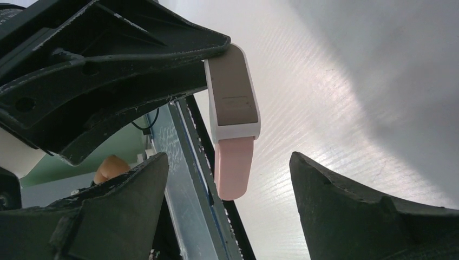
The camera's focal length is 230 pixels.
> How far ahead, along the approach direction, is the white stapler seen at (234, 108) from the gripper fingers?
I'd say 0.012 meters.
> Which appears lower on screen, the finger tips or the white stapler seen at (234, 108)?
In the picture, the finger tips appear lower than the white stapler seen at (234, 108).
